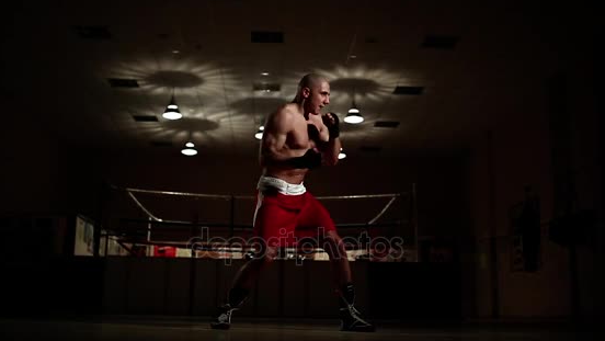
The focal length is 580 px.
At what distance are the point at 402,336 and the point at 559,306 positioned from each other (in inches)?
231

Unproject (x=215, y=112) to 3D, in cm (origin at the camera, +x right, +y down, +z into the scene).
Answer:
(-144, -96, 965)

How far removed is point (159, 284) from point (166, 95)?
4.14 meters

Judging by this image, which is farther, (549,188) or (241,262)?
(549,188)

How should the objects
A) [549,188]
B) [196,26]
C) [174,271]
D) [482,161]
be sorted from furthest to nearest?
[482,161] → [549,188] → [196,26] → [174,271]

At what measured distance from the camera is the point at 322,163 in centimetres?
299

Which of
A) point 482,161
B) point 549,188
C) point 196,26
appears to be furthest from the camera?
point 482,161

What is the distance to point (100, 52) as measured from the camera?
24.1ft

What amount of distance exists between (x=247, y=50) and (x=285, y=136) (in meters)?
4.50

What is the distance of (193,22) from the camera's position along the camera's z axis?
21.4 feet

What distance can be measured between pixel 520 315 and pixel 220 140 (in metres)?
6.19

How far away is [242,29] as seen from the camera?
668 cm

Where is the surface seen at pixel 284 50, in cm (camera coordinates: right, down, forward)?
(-22, -148, 723)

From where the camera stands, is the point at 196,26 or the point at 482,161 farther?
the point at 482,161

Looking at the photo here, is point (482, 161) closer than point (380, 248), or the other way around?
point (380, 248)

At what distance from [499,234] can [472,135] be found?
1922mm

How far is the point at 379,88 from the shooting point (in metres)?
8.38

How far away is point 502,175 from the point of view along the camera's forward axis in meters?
10.1

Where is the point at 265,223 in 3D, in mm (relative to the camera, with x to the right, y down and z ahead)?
(-185, 264, 2928)

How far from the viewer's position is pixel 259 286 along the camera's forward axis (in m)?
5.45

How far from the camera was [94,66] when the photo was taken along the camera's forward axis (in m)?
7.79

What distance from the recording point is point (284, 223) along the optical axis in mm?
2961

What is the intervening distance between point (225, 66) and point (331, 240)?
5.16m
